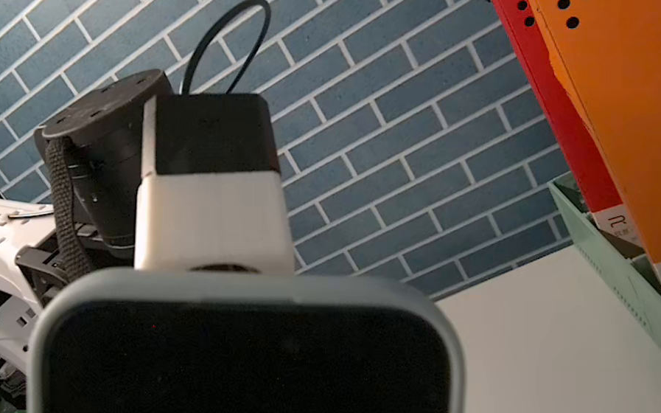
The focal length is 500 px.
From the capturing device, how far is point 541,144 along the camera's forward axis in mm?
668

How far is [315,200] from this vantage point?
0.70 metres

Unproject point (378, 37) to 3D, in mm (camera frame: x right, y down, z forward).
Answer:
(54, -190, 610)

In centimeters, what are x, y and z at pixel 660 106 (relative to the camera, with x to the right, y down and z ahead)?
(22.5, -6.8, 40.0)

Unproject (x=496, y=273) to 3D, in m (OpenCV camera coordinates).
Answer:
(0.215, 0.082, 0.743)

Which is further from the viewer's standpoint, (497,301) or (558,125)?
(497,301)

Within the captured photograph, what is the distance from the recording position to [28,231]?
293 millimetres

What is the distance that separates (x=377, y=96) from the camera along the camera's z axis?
641 mm

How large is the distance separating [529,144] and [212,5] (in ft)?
1.38

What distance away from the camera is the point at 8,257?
0.30 metres

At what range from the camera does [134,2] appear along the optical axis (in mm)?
581

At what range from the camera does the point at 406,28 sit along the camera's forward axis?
60.8cm

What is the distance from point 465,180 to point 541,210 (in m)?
0.10

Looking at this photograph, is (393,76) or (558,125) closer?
(558,125)

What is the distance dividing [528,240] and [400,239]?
159mm

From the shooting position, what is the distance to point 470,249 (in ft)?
2.39

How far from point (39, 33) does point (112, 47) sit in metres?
0.11

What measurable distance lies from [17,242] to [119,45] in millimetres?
386

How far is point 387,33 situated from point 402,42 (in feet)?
0.07

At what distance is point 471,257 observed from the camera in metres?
0.73
